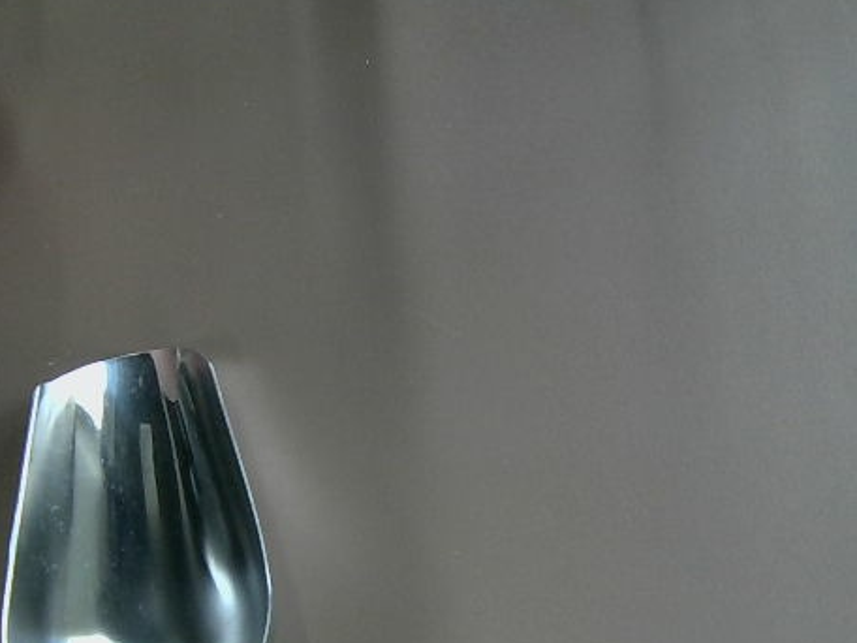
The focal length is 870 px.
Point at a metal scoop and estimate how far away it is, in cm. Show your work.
Position in the image: (138, 578)
Opposite edges: (4, 596), (267, 626)
Apparent span = √((267 − 4)² + (626 − 596)²) = 265 px
True span ≈ 9.7 cm
Depth = focal length × true span / apparent span = 870 × 9.7 / 265 = 31.8 cm
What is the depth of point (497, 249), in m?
0.337
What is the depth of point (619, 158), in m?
0.335
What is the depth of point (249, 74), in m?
0.345
